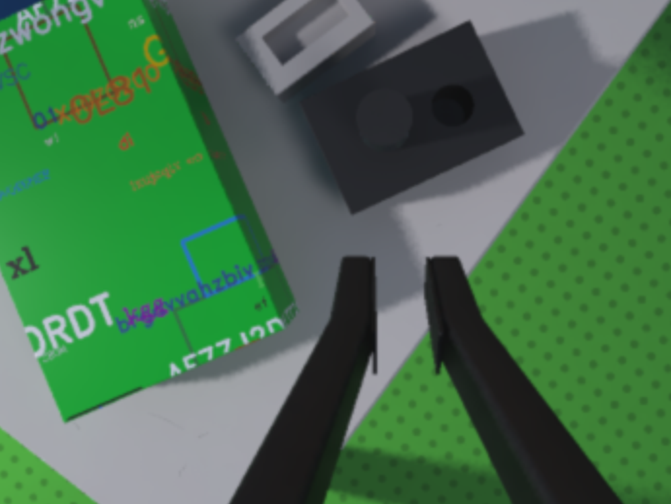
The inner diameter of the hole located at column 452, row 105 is 0.8 inches.
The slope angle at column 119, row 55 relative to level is 0 degrees.
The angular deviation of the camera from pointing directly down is 7 degrees.
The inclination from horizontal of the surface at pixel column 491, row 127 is 0 degrees.
